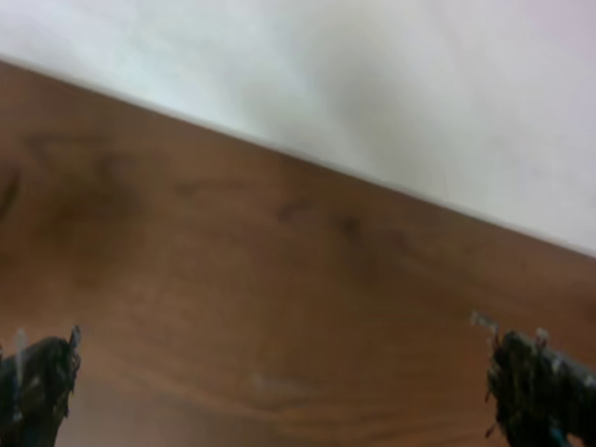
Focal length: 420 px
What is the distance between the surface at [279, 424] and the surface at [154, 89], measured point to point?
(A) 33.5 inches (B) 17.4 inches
(B) 17.4 inches
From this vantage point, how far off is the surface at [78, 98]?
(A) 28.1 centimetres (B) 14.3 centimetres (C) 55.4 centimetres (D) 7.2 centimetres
(C) 55.4 centimetres
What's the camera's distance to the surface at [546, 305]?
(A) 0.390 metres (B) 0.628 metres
(B) 0.628 metres
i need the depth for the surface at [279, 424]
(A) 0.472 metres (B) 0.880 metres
(A) 0.472 metres
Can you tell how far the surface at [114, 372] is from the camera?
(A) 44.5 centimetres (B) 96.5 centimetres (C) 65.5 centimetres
(A) 44.5 centimetres
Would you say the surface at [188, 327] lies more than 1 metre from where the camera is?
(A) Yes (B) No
(B) No
